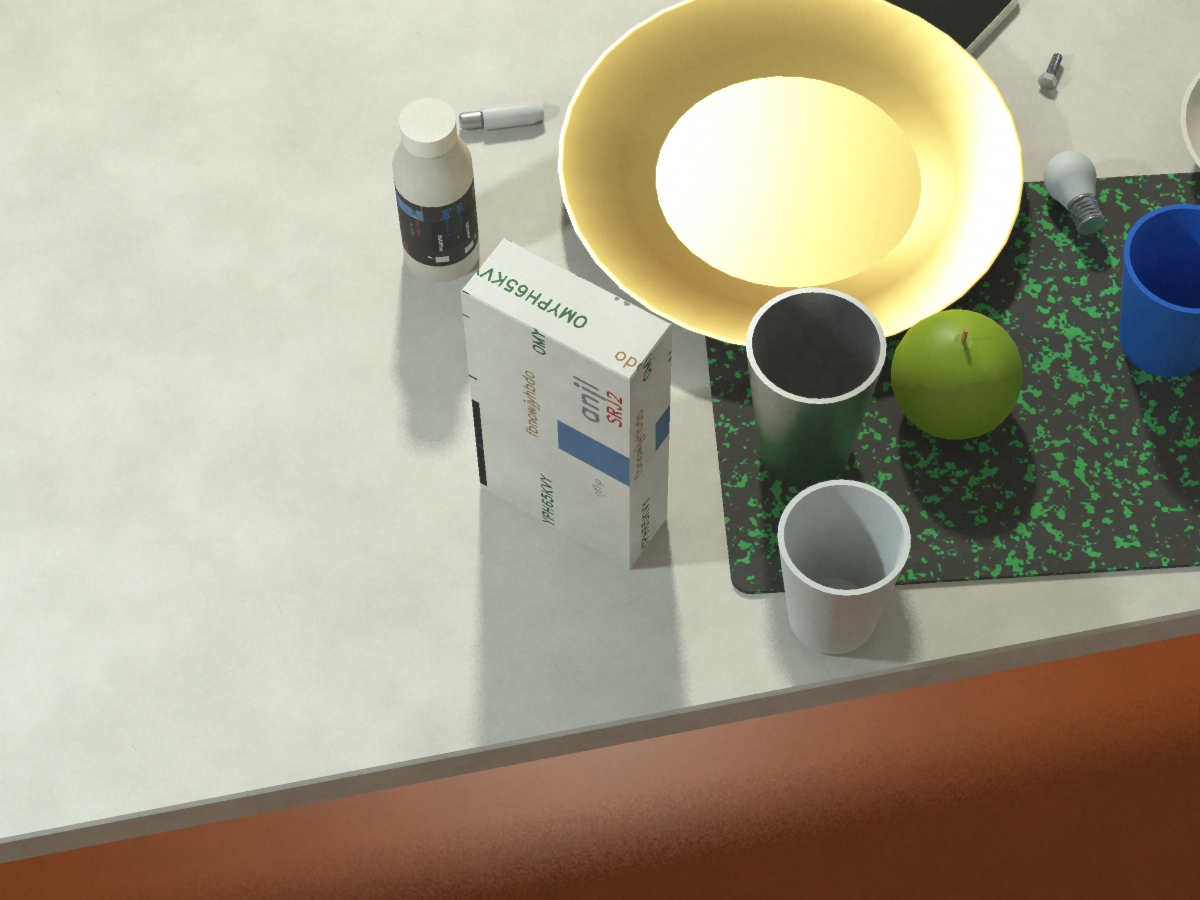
The bulb near column 1075, row 189 — depth?
1.38 m

The bottle near column 435, row 193 — depth?
1.32 m

The plug near column 503, row 116 — depth?
1.43 m

Point column 551, row 284 — depth?
1.16 m

